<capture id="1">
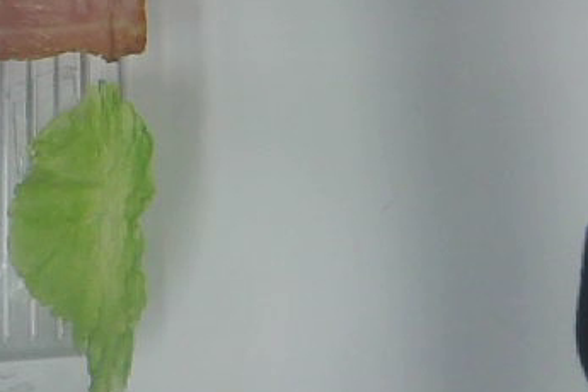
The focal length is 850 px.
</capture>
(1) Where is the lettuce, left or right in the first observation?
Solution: left
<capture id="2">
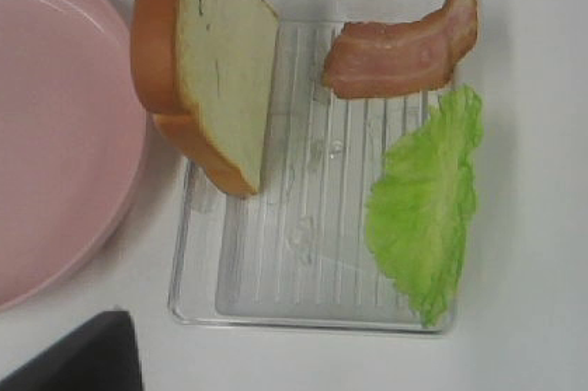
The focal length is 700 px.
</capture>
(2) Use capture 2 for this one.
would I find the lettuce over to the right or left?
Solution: right
